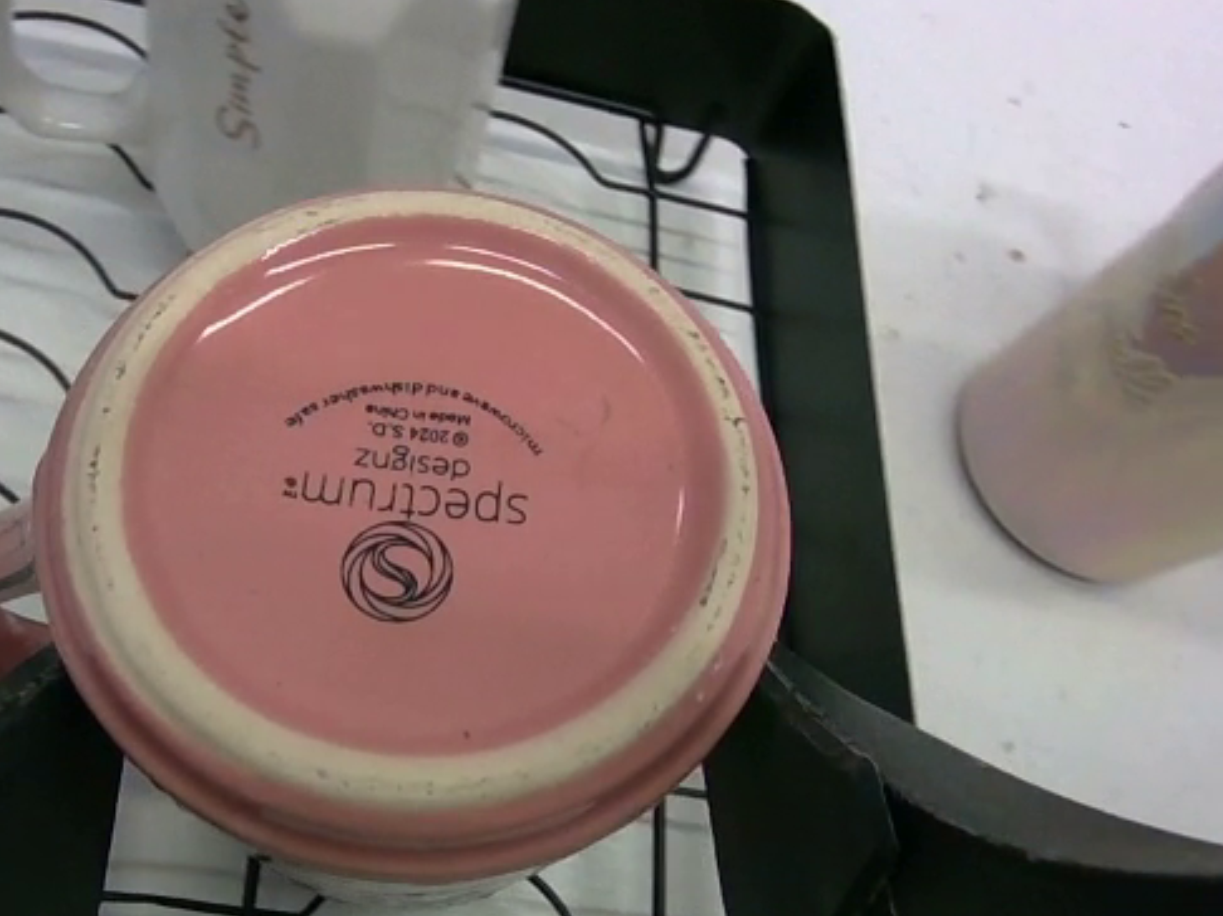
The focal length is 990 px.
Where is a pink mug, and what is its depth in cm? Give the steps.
Location: (408, 471)
Opposite edges: (111, 324), (713, 746)
Apparent size = √((713 − 111)² + (746 − 324)²) = 735 px
Actual size ≈ 8.0 cm
Distance = focal length × actual size ÷ apparent size = 990 × 8.0 ÷ 735 = 10.8 cm
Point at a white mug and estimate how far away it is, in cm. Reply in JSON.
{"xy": [320, 56], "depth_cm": 18.5}
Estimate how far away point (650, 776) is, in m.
0.099
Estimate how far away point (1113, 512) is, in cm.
26.8
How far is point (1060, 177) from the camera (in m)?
0.372
